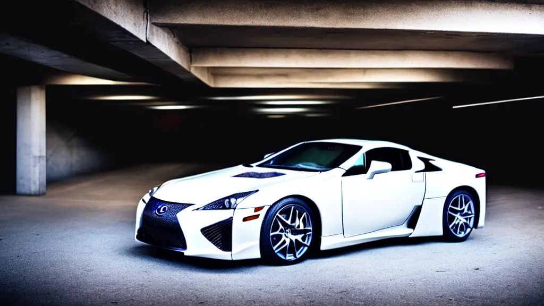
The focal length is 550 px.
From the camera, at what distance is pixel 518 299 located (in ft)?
15.7

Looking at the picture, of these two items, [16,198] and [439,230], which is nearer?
[439,230]

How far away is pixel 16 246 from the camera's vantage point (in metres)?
7.00

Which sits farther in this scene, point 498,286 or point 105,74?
point 105,74

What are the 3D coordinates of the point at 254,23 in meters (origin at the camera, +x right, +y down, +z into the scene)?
(-0.23, -1.76, 7.52)

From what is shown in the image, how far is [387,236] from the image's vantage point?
21.8ft

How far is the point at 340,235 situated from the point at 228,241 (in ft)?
4.63

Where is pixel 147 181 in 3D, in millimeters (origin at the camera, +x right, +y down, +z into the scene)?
(-3630, 828, 16109)

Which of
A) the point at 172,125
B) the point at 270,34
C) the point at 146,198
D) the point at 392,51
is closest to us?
the point at 146,198

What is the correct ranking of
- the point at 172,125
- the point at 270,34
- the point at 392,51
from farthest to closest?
1. the point at 172,125
2. the point at 392,51
3. the point at 270,34

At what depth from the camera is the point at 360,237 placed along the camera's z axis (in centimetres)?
641

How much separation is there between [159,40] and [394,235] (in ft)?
14.3

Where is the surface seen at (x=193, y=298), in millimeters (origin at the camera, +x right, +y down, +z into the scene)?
(-670, 1248, 4730)

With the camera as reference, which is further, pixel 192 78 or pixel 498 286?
pixel 192 78

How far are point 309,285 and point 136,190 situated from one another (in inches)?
367

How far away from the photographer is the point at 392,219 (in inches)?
264

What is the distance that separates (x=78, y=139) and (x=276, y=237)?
14.7 meters

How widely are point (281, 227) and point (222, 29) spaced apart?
4135 mm

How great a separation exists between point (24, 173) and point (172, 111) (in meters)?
15.5

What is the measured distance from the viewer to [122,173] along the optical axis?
748 inches

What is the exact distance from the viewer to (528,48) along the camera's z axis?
35.8ft

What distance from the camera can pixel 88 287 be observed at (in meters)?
5.09

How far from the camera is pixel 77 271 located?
5680 millimetres
